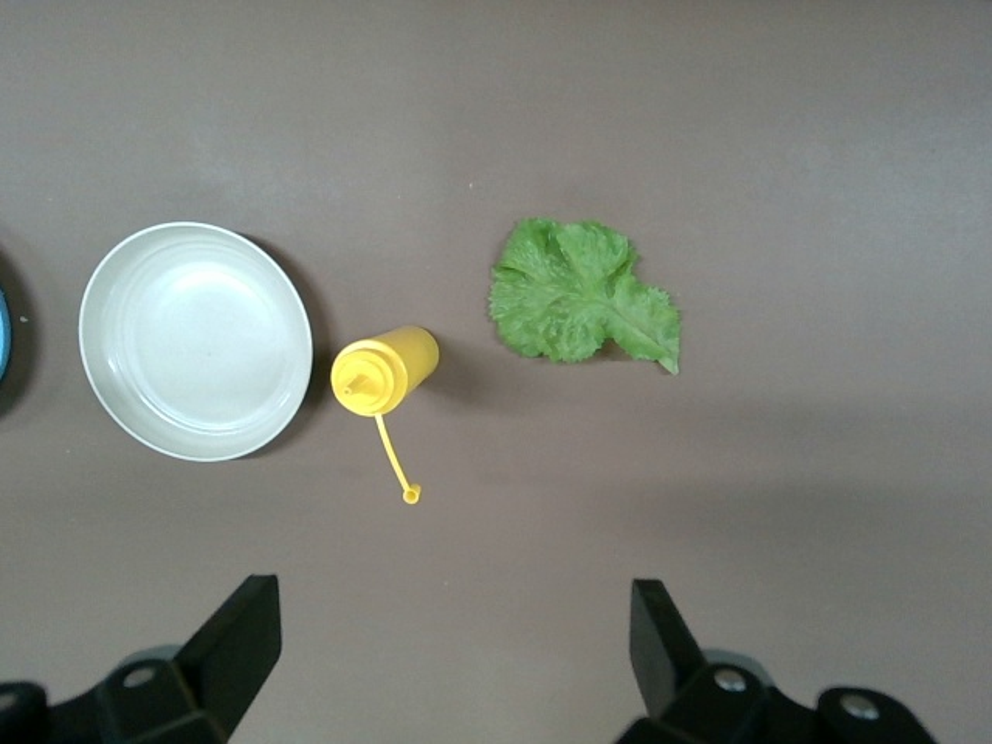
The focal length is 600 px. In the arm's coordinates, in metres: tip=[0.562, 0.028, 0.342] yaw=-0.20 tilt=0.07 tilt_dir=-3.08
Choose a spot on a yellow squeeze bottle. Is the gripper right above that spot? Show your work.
Yellow squeeze bottle: pixel (377, 371)
Going straight down, the gripper lands at: (512, 390)
Offset right in the image: about -0.074 m
Offset up in the image: about 0.036 m
Image right, in the arm's axes = (cos(yaw), sin(yaw)) = (cos(-0.20), sin(-0.20)) = (0.980, -0.199)
Image up, in the arm's axes = (-sin(yaw), cos(yaw)) = (0.199, 0.980)
Move = offset right * image right + offset up * image up = -0.074 * (0.980, -0.199) + 0.036 * (0.199, 0.980) = (-0.065, 0.050) m
New position = tip + move = (0.562, 0.028) + (-0.065, 0.050) = (0.497, 0.078) m
Length of the move = sqrt((-0.065)^2 + 0.050^2) = 0.082 m
Lined up (within 0.02 m)? 0.082 >= 0.02, so no
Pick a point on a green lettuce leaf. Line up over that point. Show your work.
Green lettuce leaf: pixel (566, 293)
Going straight down, the gripper lands at: (512, 390)
Offset right in the image: about 0.044 m
Offset up in the image: about 0.080 m
Image right, in the arm's axes = (cos(yaw), sin(yaw)) = (cos(-0.20), sin(-0.20)) = (0.980, -0.199)
Image up, in the arm's axes = (-sin(yaw), cos(yaw)) = (0.199, 0.980)
Move = offset right * image right + offset up * image up = 0.044 * (0.980, -0.199) + 0.080 * (0.199, 0.980) = (0.059, 0.070) m
New position = tip + move = (0.562, 0.028) + (0.059, 0.070) = (0.621, 0.098) m
Length of the move = sqrt(0.059^2 + 0.070^2) = 0.092 m
Lined up to begin with (within 0.02 m)? 0.092 >= 0.02, so no
